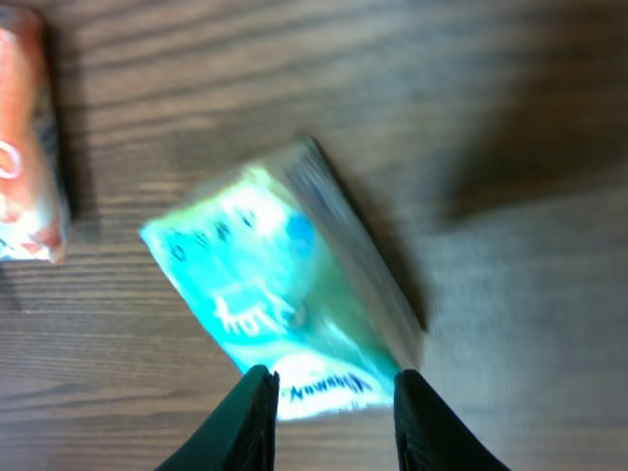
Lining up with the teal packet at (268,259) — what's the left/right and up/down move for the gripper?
1.8 cm left, 2.5 cm up

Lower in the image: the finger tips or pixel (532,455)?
Pixel (532,455)

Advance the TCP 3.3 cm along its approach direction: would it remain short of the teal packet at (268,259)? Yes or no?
No

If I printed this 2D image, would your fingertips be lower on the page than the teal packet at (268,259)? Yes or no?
Yes

